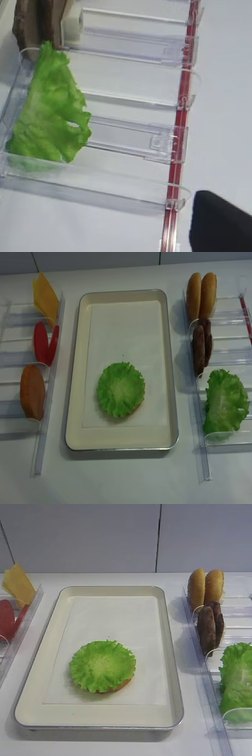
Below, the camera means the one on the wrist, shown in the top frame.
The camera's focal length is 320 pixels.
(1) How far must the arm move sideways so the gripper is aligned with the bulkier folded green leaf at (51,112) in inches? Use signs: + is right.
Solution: -0.8
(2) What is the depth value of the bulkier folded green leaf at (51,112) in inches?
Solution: 10.5
